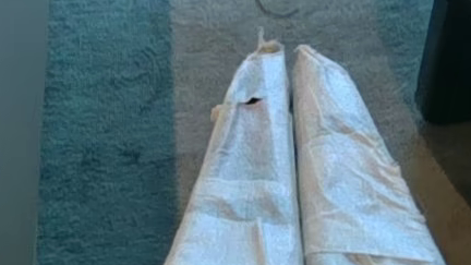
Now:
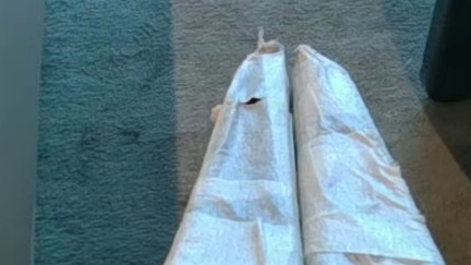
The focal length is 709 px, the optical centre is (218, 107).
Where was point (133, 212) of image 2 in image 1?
[133, 231]
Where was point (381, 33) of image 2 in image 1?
[376, 57]
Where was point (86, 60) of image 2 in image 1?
[88, 82]
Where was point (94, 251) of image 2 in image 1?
out of view
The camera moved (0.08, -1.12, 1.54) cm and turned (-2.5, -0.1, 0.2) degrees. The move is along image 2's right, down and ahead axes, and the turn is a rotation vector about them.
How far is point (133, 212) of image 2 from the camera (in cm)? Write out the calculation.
In image 1: (133, 231)
Lens distortion: small
Without the rotation = (133, 231) rotated by (2.5, 0.1, -0.2) degrees = (135, 200)
Disparity in y = 200 - 212 = -12 px
Pixels from centre = 200 - 107 = 93 px
Depth = (focal length * move down - pixels from centre * move ahead) / disparity = (709 * (-1.12) - 93 * 1.54) / (-12) = (-794.08 - 143.22) / (-12) = -937.3 / (-12) = 78.1 cm
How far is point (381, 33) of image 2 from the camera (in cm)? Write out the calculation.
In image 1: (376, 57)
Lens distortion: small
Without the rotation = (376, 57) rotated by (2.5, 0.1, -0.2) degrees = (378, 25)
Disparity in y = 25 - 33 = -8 px, too small to triangulate
Estimated depth: about 87.9 cm
